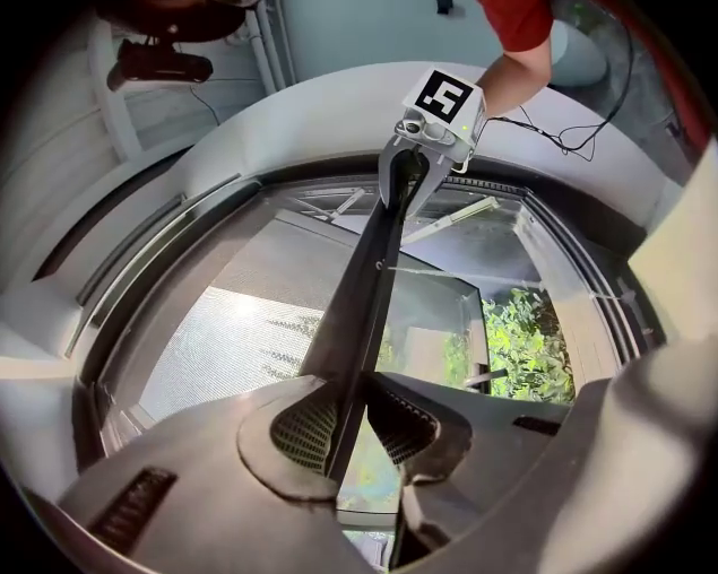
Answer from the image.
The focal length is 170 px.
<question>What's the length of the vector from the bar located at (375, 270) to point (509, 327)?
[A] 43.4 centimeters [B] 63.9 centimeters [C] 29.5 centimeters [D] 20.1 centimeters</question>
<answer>B</answer>
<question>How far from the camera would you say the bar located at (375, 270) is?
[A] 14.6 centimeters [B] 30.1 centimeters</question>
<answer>A</answer>
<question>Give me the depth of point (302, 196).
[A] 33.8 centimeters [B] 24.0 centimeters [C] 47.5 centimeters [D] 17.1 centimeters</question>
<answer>C</answer>
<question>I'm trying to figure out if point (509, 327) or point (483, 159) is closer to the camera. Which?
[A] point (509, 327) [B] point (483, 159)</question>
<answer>B</answer>
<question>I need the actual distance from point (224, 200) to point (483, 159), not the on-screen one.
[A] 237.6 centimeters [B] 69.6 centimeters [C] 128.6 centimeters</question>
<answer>B</answer>
